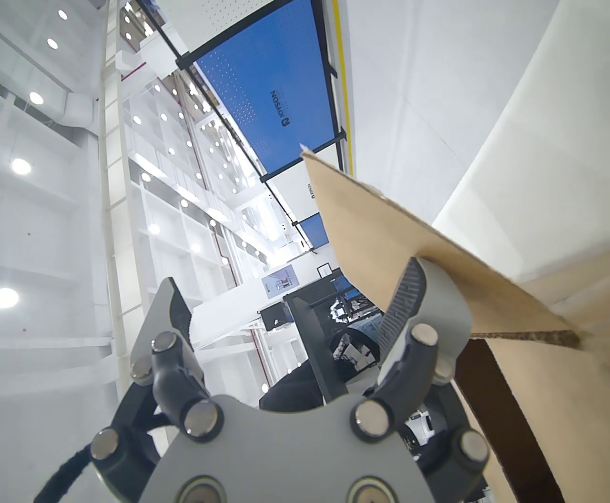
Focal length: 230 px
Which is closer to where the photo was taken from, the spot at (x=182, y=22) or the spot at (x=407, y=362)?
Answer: spot at (x=407, y=362)
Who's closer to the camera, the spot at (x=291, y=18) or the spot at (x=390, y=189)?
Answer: spot at (x=291, y=18)
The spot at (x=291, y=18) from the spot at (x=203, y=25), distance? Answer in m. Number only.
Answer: 0.65
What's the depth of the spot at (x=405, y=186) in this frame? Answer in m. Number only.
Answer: 1.93
